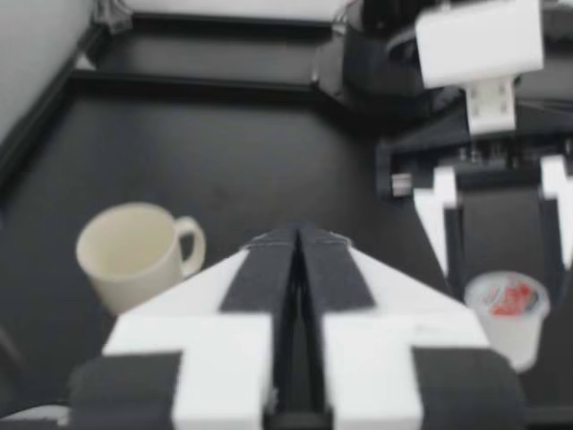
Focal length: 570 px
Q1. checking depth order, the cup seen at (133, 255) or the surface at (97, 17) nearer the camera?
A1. the cup seen at (133, 255)

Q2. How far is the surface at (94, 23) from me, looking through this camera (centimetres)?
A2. approx. 78.2 cm

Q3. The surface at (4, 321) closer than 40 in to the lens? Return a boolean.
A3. true

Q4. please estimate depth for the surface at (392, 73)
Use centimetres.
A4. approx. 64.0 cm

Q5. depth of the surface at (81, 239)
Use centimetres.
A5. approx. 43.8 cm

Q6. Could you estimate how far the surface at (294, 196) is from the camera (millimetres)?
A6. approx. 577 mm

